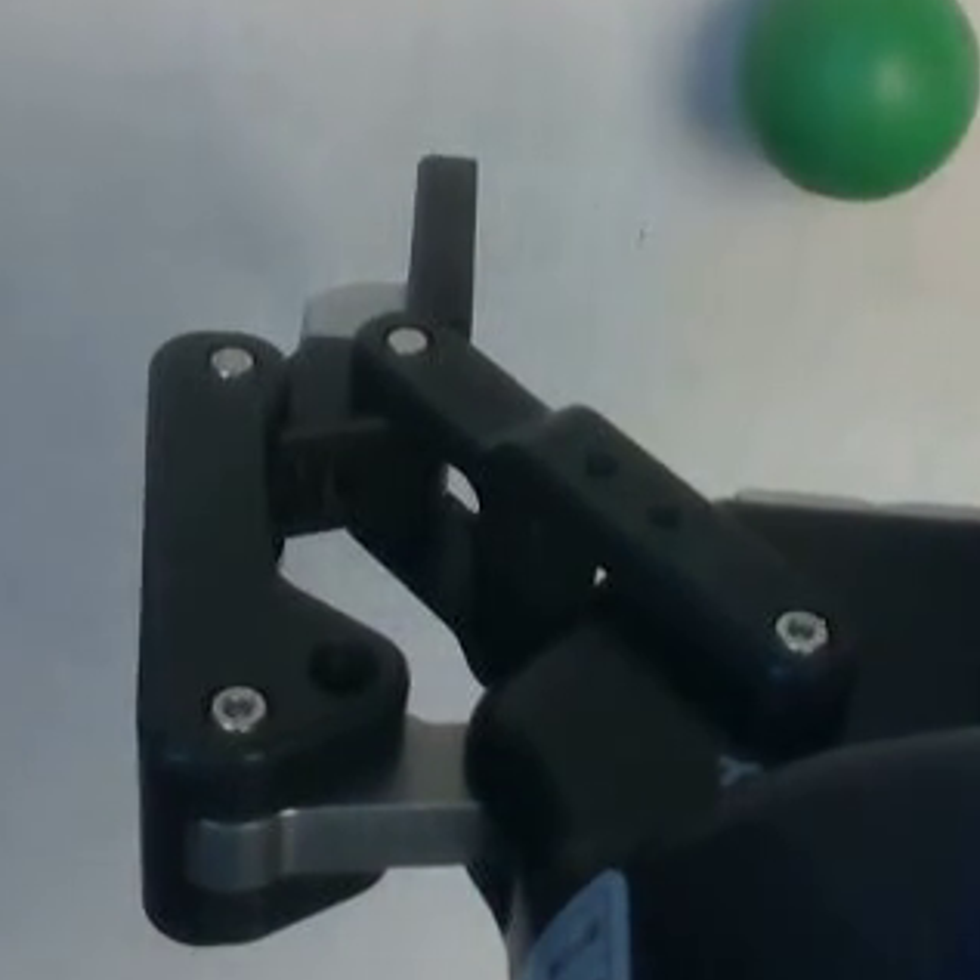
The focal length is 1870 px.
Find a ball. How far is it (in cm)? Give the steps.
Position in the image: (860, 69)
Opposite edges: (740, 74), (978, 74)
Apparent size = 978 - 740 = 238 px
Real size ~ 4.1 cm
Distance = focal length * real size / apparent size = 1870 * 4.1 / 238 = 32.2 cm
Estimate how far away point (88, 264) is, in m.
0.374
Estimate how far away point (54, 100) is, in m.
0.354
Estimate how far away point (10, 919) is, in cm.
47.7
